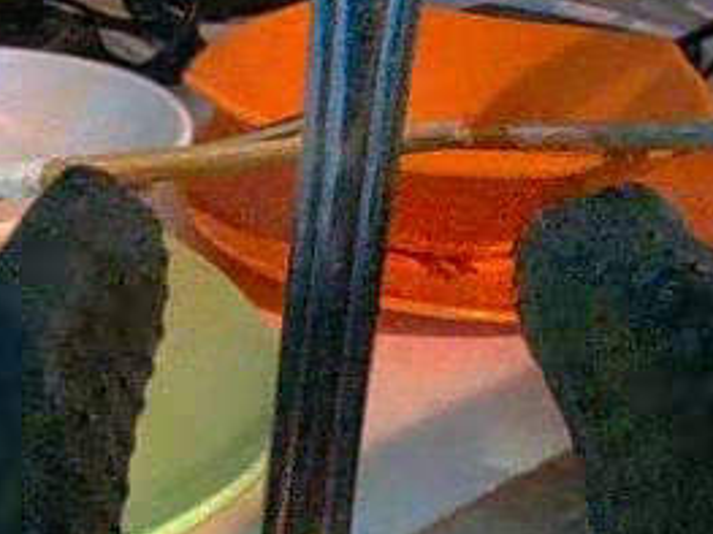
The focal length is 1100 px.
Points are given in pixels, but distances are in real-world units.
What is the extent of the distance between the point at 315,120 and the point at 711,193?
33.8cm

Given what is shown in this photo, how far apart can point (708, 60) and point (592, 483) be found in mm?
446

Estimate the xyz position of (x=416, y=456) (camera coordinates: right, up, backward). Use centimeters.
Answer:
(1.4, -4.6, -27.8)

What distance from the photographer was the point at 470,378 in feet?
1.021

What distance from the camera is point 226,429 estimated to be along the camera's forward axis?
0.843ft

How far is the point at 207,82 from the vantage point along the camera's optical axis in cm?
37.7

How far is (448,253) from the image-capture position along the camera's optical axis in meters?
0.353

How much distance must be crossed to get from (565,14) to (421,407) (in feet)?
1.046

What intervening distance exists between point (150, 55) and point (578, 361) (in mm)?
471

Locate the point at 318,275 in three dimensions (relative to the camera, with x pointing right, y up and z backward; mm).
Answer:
(-3, -1, -88)

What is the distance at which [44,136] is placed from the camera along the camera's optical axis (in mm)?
323

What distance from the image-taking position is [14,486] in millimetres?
64

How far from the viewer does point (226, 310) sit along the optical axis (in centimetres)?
30.6

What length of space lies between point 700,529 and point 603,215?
36 mm

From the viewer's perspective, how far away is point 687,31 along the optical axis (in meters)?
0.506

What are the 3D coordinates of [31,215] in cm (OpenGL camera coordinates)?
(-3.0, 0.5, -9.7)

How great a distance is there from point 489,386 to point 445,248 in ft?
0.191

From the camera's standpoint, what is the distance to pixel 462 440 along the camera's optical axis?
0.935 ft
